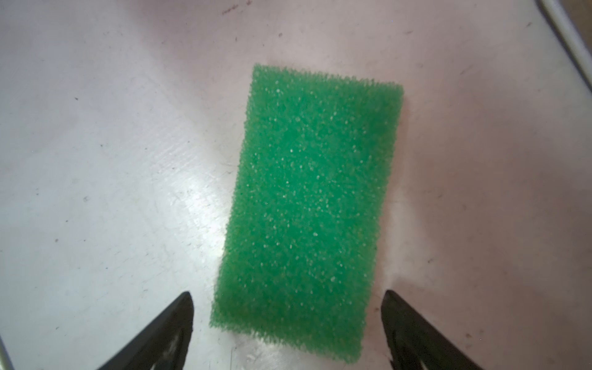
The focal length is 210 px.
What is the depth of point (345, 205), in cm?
10.7
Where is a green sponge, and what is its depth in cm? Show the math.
Location: (297, 275)
Opposite edges: (233, 199), (378, 224)
Span in pixels = √((378 - 233)² + (224 - 199)²) = 147 px
Actual span ≈ 7.8 cm
Depth = focal length · actual span / span in pixels = 210 · 7.8 / 147 = 11.1 cm
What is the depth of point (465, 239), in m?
0.105
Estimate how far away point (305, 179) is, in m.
0.108
